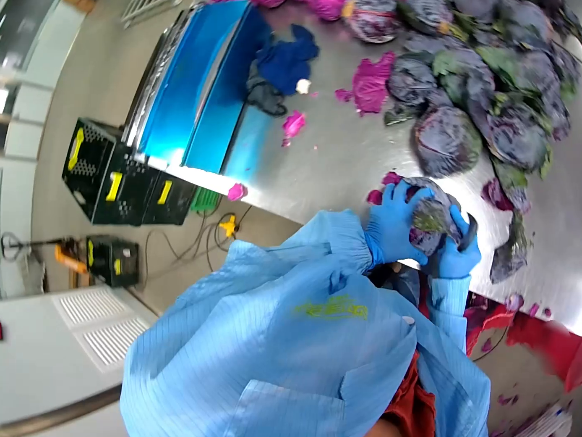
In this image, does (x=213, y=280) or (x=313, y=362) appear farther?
(x=213, y=280)

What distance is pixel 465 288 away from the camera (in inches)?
13.83

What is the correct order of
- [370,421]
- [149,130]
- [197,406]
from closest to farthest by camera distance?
[197,406], [370,421], [149,130]

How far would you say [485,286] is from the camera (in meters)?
0.457

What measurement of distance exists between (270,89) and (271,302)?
585mm

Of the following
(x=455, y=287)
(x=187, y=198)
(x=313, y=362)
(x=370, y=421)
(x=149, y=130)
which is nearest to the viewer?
(x=370, y=421)

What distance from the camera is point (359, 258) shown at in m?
0.387

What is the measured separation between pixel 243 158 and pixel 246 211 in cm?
84.9

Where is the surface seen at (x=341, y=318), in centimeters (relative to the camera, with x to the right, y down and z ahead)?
(5.0, 9.6, 23.4)

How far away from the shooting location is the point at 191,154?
25.13 inches

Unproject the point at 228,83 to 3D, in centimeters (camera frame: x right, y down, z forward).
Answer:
(-16.2, -36.5, 61.3)

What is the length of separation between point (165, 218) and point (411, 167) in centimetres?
115.0

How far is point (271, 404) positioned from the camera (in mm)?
139

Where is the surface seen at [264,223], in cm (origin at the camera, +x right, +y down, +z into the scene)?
(-17.5, 3.3, 172.2)

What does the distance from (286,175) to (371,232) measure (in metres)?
0.288

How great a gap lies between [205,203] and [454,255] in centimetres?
136.5

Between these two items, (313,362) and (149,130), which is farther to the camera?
(149,130)

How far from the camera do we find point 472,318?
634 mm

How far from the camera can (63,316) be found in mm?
1138

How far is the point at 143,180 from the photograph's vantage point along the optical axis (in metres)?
0.995

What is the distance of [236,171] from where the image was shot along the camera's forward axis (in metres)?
0.677

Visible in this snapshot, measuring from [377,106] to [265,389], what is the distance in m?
0.597
